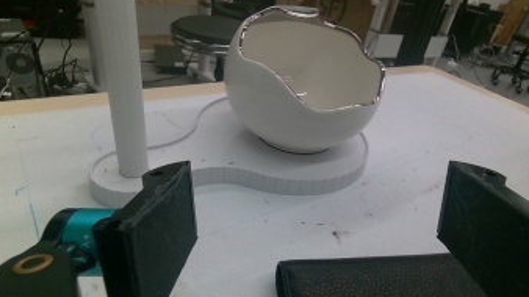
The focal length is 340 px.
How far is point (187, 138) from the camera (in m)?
0.294
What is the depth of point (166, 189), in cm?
8.2
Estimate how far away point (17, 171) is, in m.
0.243
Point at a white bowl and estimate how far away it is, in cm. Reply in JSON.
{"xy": [305, 80], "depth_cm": 34.6}
